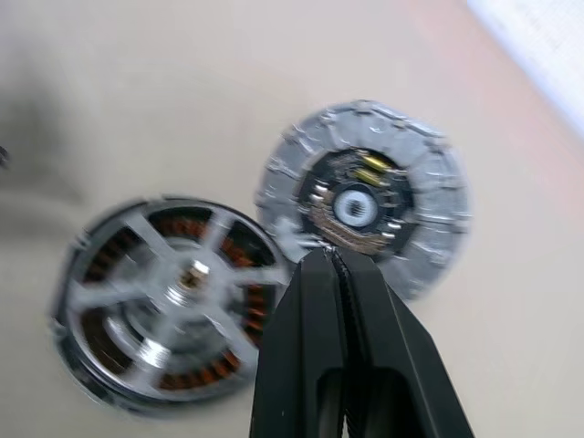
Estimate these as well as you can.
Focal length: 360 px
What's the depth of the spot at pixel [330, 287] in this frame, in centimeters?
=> 7.4 centimeters
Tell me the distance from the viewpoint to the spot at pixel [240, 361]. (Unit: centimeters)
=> 15.3 centimeters
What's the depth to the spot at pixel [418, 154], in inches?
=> 5.9 inches
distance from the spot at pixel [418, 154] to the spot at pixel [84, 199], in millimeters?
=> 157 millimeters
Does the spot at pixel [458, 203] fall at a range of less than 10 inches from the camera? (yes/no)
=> Yes
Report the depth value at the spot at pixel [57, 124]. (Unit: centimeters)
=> 18.8 centimeters
